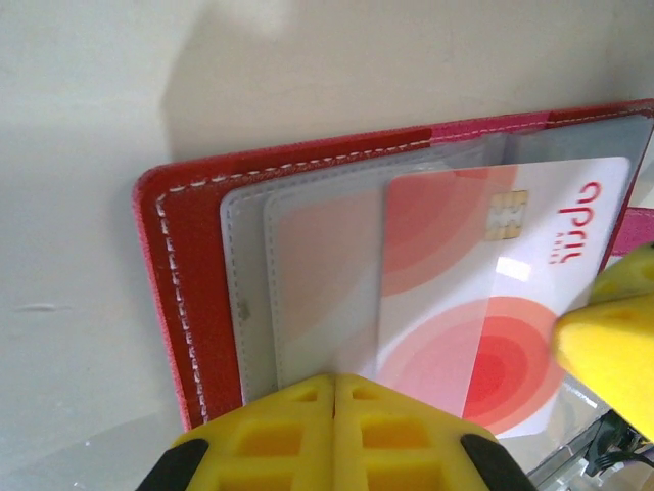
<question>If the small gold chip near column 508, row 213 stays put, which way does the card holder near column 174, row 307 go to reach it, right or left?
1) right 2) left</question>
<answer>1</answer>
<question>The small gold chip near column 508, row 213 remains still. In the picture, must the card holder near column 174, row 307 travel down or up to get to it?
1) down 2) up</question>
<answer>2</answer>
<question>If the gripper picked up the card holder near column 174, row 307, would it bring it closer to the camera or farther from the camera to place it at the small gold chip near column 508, row 213?
1) farther 2) closer</question>
<answer>1</answer>
